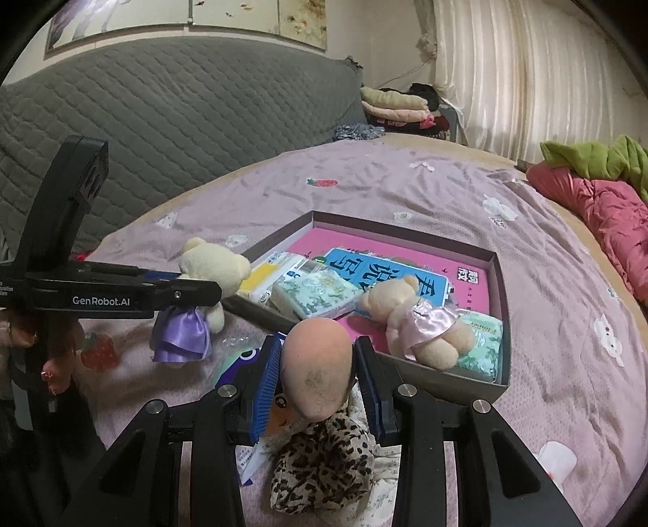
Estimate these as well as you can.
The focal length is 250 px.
Distance from camera to the doll located at <316, 377>: does it exceed 4 cm? yes
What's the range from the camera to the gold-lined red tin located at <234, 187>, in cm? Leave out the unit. not found
Where along the depth axis is the box located at <500, 324>, counting from the camera, in cm? Leave out the unit. 18.7
How far into the scene is the grey quilted headboard located at <182, 134>, counting from the camera, in cm? Leave out the unit. 56.1
